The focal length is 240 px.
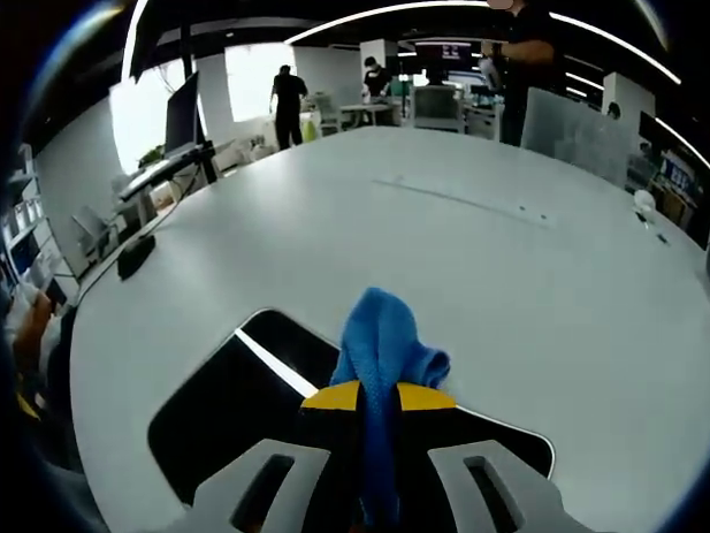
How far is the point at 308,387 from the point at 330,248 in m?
0.143

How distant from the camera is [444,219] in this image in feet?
0.863

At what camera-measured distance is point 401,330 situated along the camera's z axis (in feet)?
0.387

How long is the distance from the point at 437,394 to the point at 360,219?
220 millimetres

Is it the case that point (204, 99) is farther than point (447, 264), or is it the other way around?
point (204, 99)

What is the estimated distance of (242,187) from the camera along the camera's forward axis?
1.488ft

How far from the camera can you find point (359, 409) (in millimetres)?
84

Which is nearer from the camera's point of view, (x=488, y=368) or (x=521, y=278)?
(x=488, y=368)

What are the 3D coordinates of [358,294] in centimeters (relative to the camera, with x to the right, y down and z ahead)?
(0.3, 2.1, 18.8)

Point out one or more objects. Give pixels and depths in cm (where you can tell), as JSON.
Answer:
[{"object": "dark mirror", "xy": [231, 396]}, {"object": "blue cloth", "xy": [387, 344], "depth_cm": 11.3}]

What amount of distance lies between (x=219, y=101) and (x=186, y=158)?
449.7cm

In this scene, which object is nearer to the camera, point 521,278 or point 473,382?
point 473,382

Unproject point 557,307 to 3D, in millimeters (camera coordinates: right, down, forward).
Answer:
(167, 33, 148)

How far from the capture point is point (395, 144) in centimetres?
59.3

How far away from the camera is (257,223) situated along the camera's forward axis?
30.3cm

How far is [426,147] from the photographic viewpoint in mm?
549

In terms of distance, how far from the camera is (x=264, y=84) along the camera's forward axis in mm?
3632

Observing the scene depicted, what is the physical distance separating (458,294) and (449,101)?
1906mm
